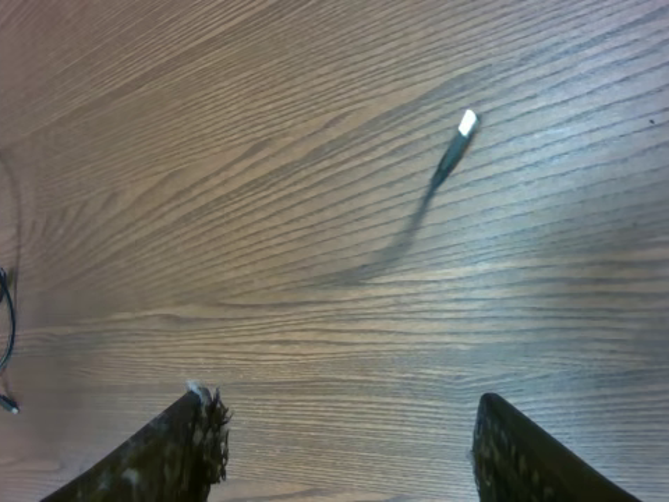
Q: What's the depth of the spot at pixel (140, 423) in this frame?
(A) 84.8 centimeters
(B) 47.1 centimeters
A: B
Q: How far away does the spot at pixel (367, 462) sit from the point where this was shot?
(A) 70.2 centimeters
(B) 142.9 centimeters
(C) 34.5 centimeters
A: C
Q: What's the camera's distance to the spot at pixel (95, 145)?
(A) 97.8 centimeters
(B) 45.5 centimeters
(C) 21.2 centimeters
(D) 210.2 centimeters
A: B
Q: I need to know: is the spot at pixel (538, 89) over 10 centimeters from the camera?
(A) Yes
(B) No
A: A
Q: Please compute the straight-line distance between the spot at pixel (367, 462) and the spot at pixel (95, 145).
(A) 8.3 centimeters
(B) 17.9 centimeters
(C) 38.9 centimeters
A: C
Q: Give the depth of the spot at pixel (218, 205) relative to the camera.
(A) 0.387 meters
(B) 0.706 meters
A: A
